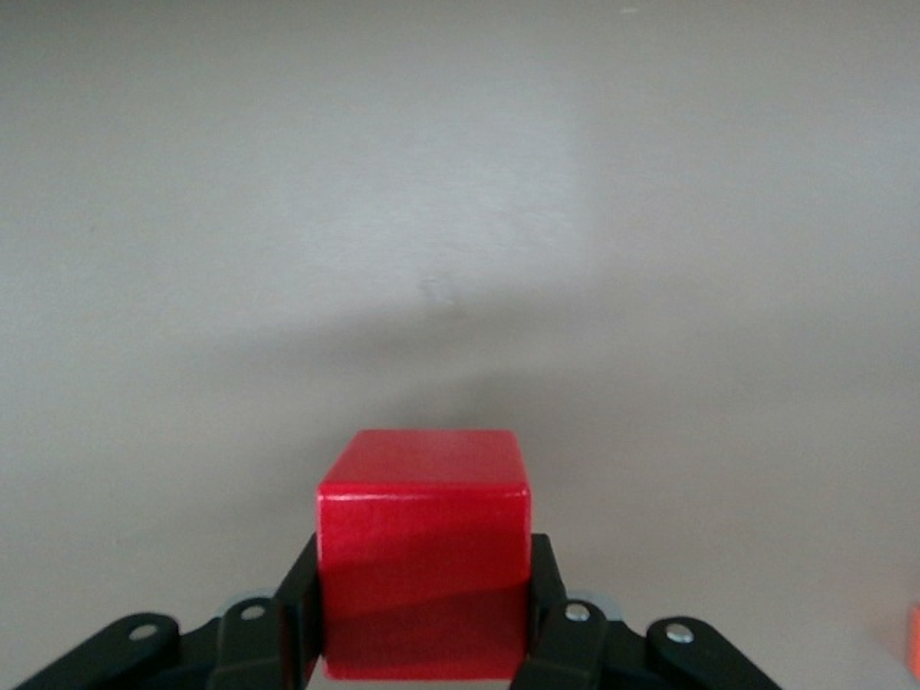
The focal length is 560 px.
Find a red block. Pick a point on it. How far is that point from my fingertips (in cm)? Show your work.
Where the fingertips would meet: pixel (429, 561), depth ≈ 16.4 cm
Red block: pixel (423, 521), depth ≈ 13.2 cm
Forward = object depth - fingertip depth = 13.2 - 16.4 = -3.2 cm
Right of the fingertips ≈ 0.1 cm
Down from the fingertips ≈ -2.2 cm
Straight-line distance = √(forward² + right² + down²) = √((-3.2)² + 0.1² + (-2.2)²) = 3.9 cm
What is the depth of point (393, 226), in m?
0.328
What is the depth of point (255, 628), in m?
0.109
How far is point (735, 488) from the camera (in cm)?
36.6
